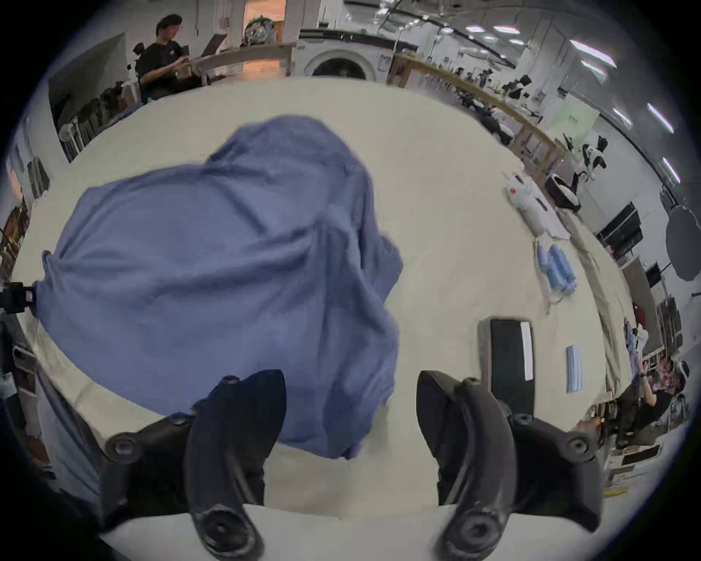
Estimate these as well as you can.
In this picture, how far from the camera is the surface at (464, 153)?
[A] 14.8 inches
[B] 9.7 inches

A

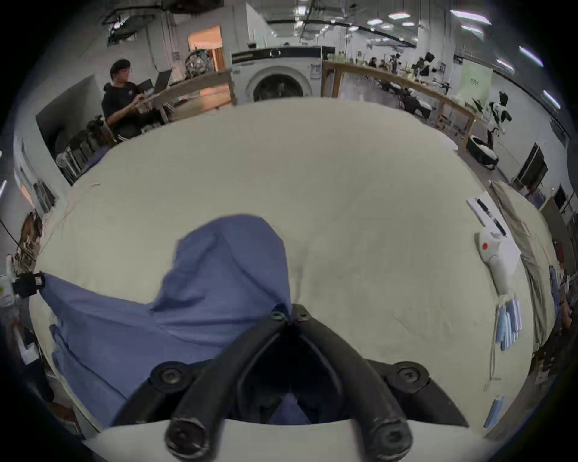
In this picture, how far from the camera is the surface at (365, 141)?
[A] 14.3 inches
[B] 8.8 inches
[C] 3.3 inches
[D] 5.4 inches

A

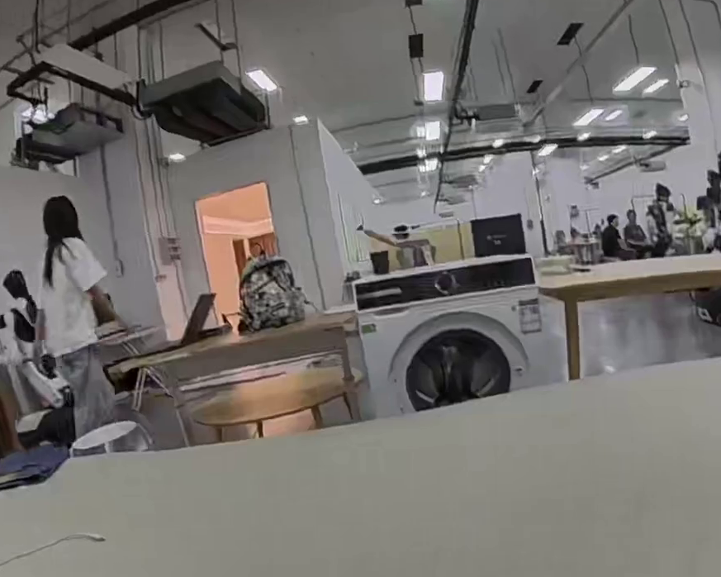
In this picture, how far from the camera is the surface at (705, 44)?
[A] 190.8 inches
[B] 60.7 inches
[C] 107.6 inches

A

